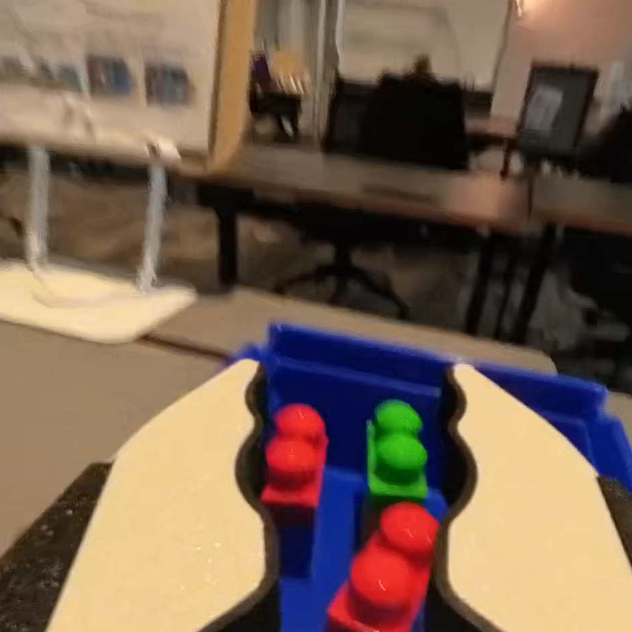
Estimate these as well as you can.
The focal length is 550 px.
[request] What's the camera depth reading for the blue bin seen at (612, 427), in millimeters?
[reply] 276
[request] What's the camera depth reading for the red block seen at (379, 596), in millimeters?
[reply] 196
[request] What's the camera depth reading for pixel (576, 164), in millimeters?
[reply] 2164
[request] What's the camera depth reading for pixel (471, 544), in millimeters?
[reply] 71
[request] What's the camera depth reading for pixel (254, 185), in millimeters?
[reply] 1808
[request] What's the camera depth reading for the green block seen at (397, 448), in millimeters?
[reply] 278
[request] Work out how far the green block seen at (397, 448) is from the red block seen at (379, 596). Use millimeters.
[reply] 93
[request] What distance separates pixel (325, 385) from pixel (265, 569), in millimeters?
[reply] 289
